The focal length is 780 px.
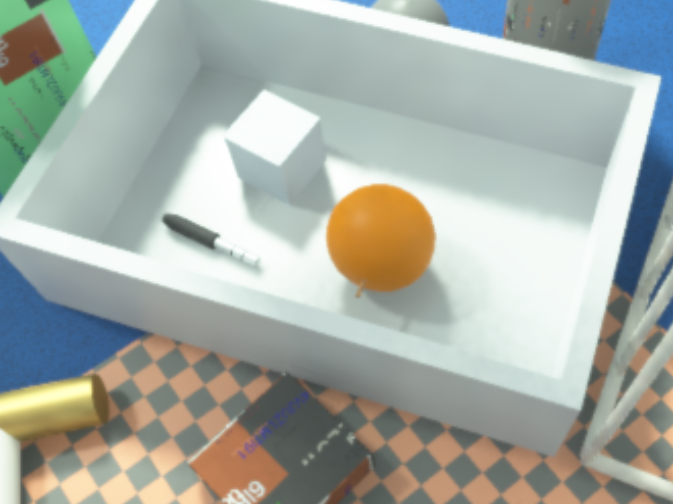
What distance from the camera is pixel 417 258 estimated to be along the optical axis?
0.411 meters

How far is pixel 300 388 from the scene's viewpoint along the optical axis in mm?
400

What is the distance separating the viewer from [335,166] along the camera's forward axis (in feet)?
1.632

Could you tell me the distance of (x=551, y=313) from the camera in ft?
1.420

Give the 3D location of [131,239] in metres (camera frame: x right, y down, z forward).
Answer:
(-0.121, -0.007, 0.483)

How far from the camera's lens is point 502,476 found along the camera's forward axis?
39.2 cm

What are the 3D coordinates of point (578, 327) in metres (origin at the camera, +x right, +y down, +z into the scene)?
(0.111, 0.034, 0.350)

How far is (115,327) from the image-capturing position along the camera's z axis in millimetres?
458

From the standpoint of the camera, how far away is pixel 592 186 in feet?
1.552

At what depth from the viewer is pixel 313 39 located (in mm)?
486

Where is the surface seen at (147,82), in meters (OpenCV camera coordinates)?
(-0.112, -0.101, 0.492)

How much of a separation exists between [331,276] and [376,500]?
0.132 metres

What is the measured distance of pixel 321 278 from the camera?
18.02 inches
